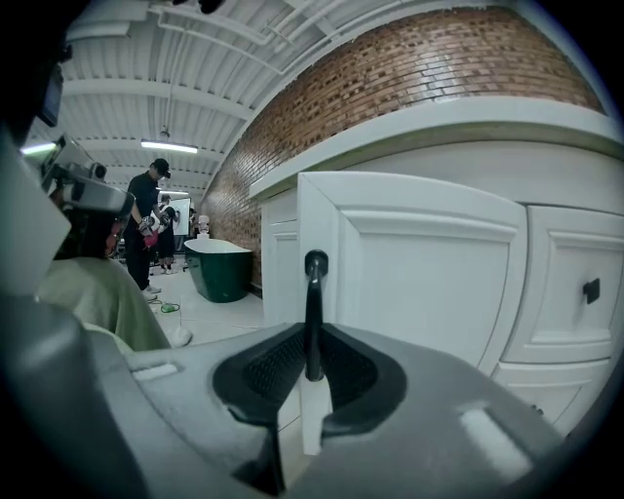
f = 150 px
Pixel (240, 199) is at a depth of 187 cm.
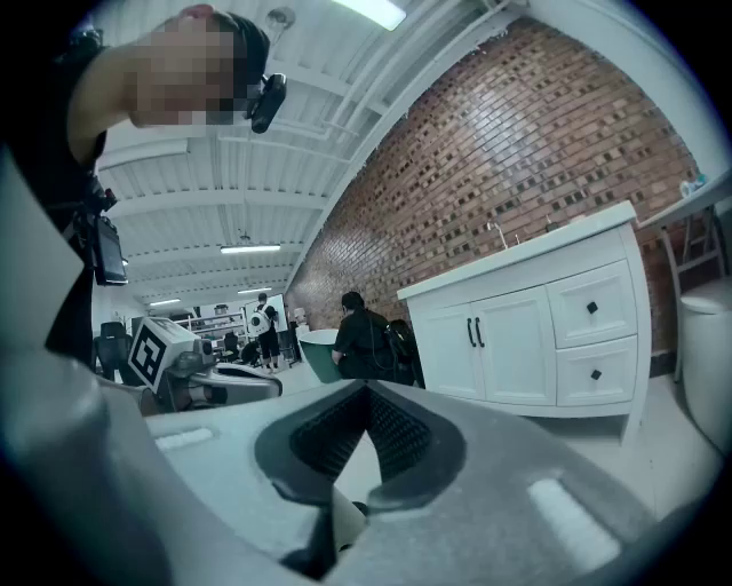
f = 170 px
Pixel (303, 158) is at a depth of 197 cm.
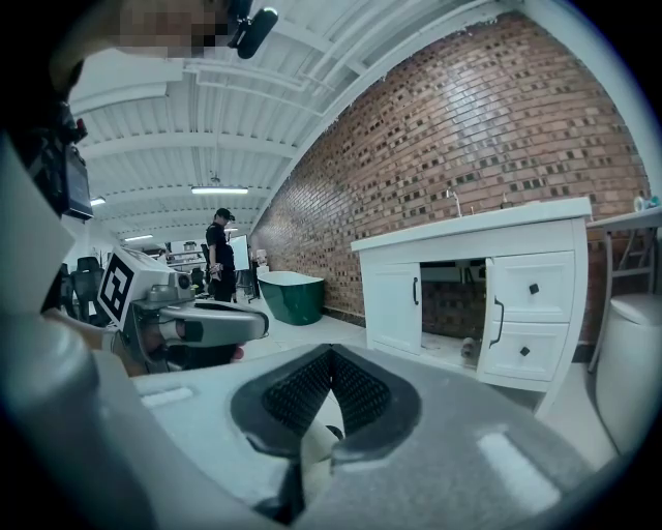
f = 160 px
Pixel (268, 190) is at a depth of 385 cm.
